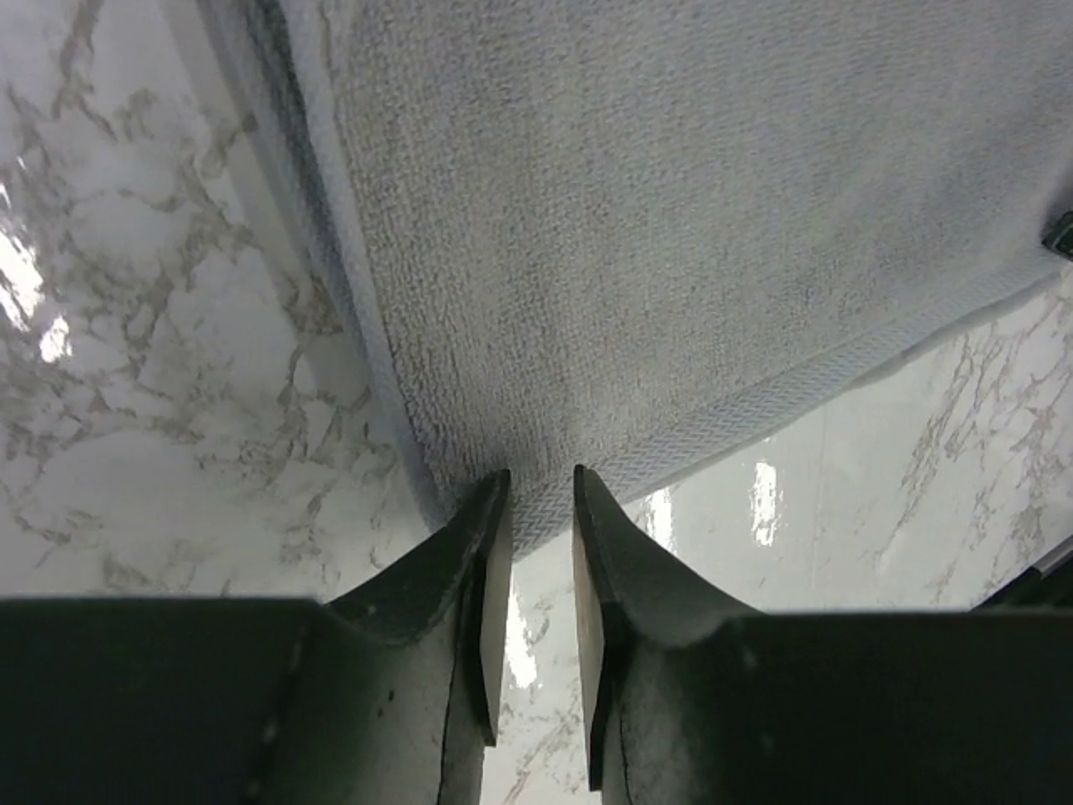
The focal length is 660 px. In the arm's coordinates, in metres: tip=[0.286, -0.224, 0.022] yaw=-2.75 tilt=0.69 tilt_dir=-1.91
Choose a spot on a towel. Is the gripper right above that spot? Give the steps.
Towel: at (616, 233)
Spot straight below the gripper: (528, 478)
Offset right in the picture ≈ 0.020 m
Offset up in the picture ≈ 0.054 m
Picture right, in the arm's axes = (cos(yaw), sin(yaw)) = (cos(-2.75), sin(-2.75)) = (-0.924, -0.382)
Picture up, in the arm's axes = (-sin(yaw), cos(yaw)) = (0.382, -0.924)
Move = offset right × picture right + offset up × picture up = 0.020 × (-0.924, -0.382) + 0.054 × (0.382, -0.924) = (0.002, -0.058) m
New position = tip + move = (0.286, -0.224) + (0.002, -0.058) = (0.288, -0.282) m
Length of the move = √(0.002² + (-0.058)²) = 0.058 m
Lined up (within 0.02 m)? 0.058 ≥ 0.02, so no
